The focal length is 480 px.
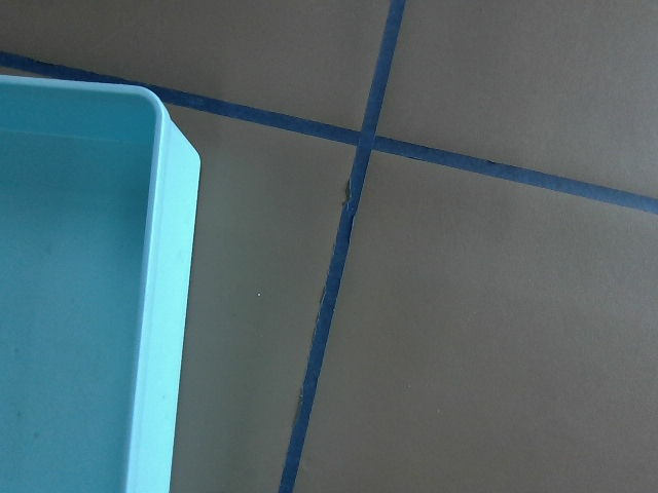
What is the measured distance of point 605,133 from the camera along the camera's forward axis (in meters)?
0.333

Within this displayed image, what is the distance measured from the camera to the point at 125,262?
32.8cm

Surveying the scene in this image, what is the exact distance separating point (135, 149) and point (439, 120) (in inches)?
8.34

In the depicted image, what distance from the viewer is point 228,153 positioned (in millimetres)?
332

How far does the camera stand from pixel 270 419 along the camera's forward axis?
0.334 metres

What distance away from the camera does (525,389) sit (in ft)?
1.101

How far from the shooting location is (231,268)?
333 mm

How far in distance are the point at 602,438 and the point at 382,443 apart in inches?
6.16

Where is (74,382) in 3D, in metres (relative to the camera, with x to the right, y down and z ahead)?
(-0.177, 0.095, 0.328)

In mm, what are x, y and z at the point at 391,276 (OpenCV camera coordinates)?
(43, 22, 334)

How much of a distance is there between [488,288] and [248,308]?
170mm

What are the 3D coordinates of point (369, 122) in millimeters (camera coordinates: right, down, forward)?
(27, -86, 333)

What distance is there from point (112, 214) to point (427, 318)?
0.230 metres

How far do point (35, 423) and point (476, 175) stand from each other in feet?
1.158

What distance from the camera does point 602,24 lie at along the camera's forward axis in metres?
0.333

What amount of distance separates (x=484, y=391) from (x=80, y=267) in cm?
29.5

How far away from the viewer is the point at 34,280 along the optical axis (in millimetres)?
328

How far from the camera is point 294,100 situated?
33.2cm
